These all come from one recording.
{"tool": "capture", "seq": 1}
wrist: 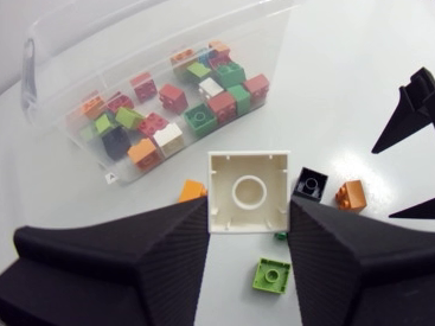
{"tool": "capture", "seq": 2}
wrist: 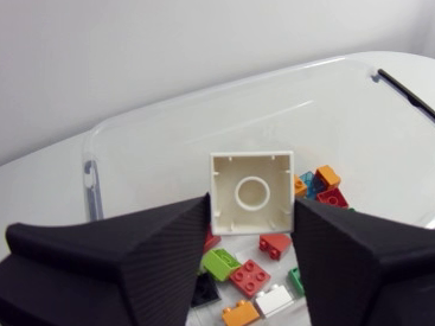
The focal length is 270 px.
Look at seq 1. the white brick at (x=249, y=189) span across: 1.2 inches
